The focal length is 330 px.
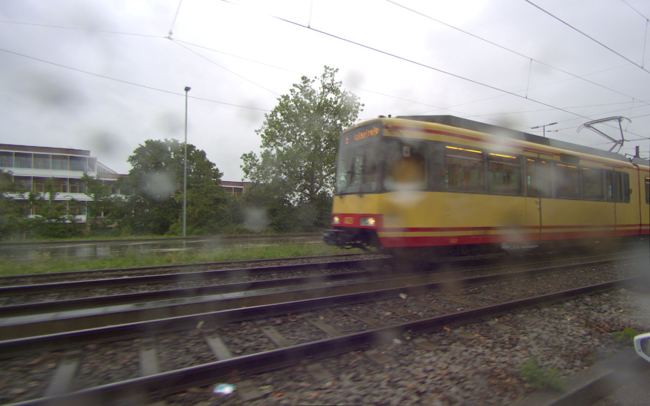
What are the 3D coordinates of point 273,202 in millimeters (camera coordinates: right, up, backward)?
(-4529, 266, -28124)

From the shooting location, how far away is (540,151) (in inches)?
404

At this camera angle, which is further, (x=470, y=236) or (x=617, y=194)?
(x=617, y=194)

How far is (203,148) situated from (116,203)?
10288 millimetres

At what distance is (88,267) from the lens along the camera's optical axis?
732cm

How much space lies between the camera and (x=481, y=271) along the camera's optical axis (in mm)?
8103

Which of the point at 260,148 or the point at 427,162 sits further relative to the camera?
the point at 260,148

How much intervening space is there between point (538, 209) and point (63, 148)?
80.1 m

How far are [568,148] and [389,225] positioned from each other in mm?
7468

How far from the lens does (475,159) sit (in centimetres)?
881

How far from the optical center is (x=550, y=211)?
10.4 metres

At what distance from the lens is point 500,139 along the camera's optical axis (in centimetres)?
925

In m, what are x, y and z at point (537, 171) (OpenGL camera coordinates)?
(6.33, 0.98, -10.06)

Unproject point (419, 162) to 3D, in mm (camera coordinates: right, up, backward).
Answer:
(2204, 984, -7958)

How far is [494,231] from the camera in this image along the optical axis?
903cm

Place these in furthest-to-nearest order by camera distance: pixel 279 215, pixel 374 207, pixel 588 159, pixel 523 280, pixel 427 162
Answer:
pixel 279 215
pixel 588 159
pixel 374 207
pixel 427 162
pixel 523 280

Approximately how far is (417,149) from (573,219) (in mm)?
7062

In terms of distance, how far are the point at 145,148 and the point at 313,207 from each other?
62.9 ft

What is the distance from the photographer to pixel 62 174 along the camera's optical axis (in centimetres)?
6395

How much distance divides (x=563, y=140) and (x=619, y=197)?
436cm

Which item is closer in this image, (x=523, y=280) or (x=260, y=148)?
(x=523, y=280)

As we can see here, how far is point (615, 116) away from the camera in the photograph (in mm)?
15145

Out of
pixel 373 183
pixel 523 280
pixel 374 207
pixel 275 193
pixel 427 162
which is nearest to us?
pixel 523 280
